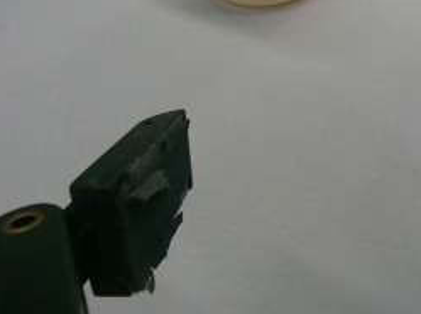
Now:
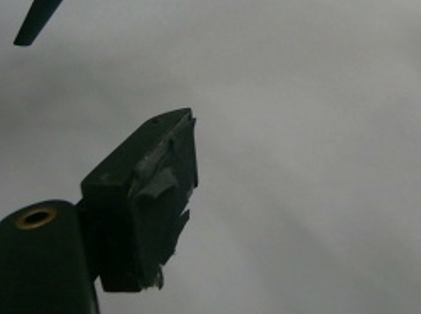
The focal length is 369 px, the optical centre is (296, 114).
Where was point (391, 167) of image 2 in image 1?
[102, 65]
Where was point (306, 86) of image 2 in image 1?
[42, 20]
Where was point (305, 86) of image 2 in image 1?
[41, 20]
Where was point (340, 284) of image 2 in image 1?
[40, 148]
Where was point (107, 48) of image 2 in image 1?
out of view
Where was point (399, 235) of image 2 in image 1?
[97, 108]
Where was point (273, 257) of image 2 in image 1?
out of view
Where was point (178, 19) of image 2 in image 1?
out of view
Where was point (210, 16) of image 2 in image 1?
out of view
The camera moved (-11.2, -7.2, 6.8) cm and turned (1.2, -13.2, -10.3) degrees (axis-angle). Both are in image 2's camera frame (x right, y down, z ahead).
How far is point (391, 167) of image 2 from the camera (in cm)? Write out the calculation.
Same point in image 1: (102, 65)
Lens distortion: small
With the camera's turn undone = (102, 65) rotated by (-1.2, 13.2, 10.3) degrees = (210, 53)
Parallax in x = 210 - 391 = -181 px
Pixels from centre = 210 - 296 = -86 px
Depth = (focal length * move right - pixels from centre * move ahead) / parallax = (369 * (-11.2) - (-86) * 6.8) / (-181) = (-4132.8 - (-584.8)) / (-181) = -3548 / (-181) = 19.6 cm
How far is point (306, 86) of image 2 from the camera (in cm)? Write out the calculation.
Same point in image 1: (42, 20)
Lens distortion: small
With the camera's turn undone = (42, 20) rotated by (-1.2, 13.2, 10.3) degrees = (169, 6)
Parallax in x = 169 - 306 = -137 px
Pixels from centre = 169 - 296 = -127 px
Depth = (focal length * move right - pixels from centre * move ahead) / parallax = (369 * (-11.2) - (-127) * 6.8) / (-137) = (-4132.8 - (-863.6)) / (-137) = -3269.2 / (-137) = 23.9 cm
